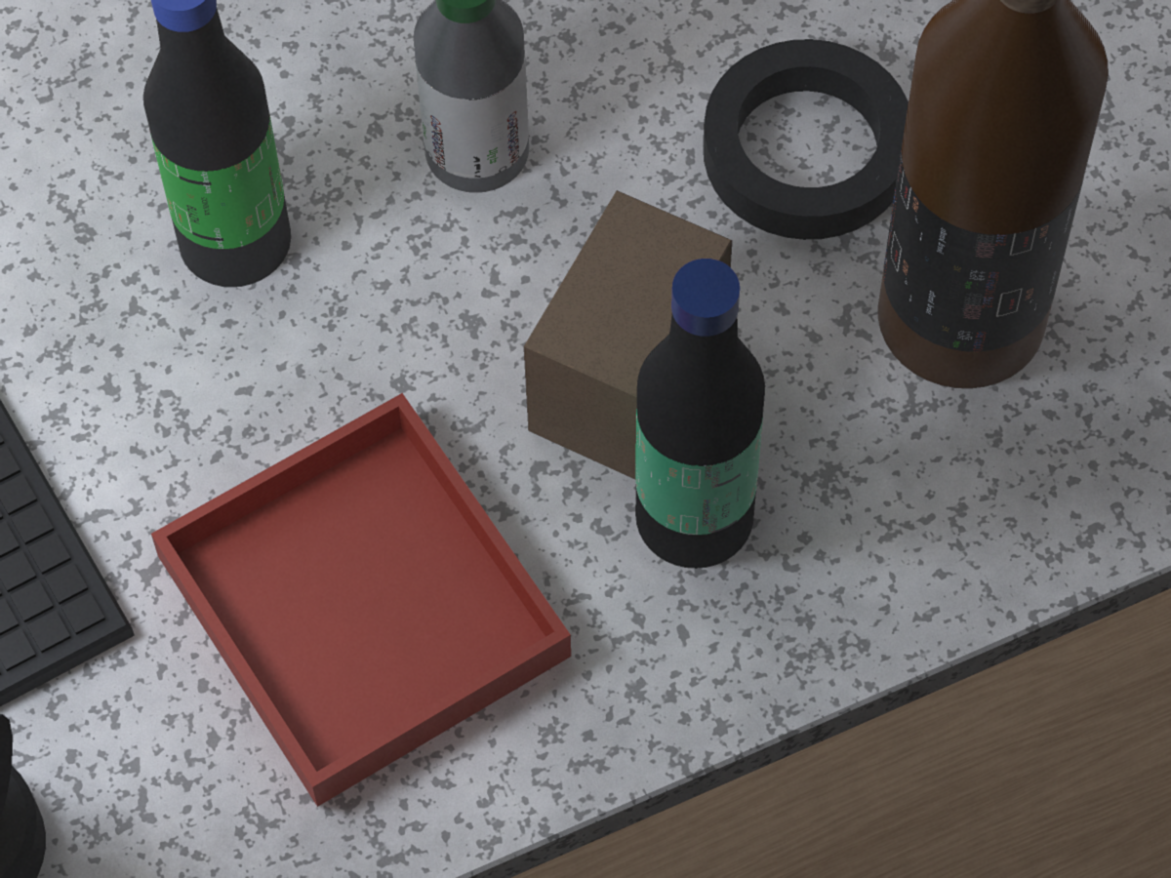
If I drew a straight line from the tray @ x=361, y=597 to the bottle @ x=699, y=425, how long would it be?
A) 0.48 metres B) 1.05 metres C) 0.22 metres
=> C
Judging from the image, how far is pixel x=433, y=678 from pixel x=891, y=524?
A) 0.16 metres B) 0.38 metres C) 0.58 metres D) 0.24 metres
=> D
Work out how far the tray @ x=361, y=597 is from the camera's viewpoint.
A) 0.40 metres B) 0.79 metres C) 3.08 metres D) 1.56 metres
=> D
